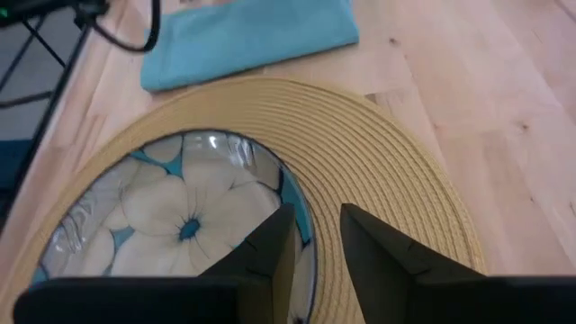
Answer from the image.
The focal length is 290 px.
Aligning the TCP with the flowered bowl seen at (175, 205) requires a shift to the left.
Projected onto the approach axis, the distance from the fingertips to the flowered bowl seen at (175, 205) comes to 110mm.
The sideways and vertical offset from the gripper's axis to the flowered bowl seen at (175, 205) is 103mm left and 57mm down.
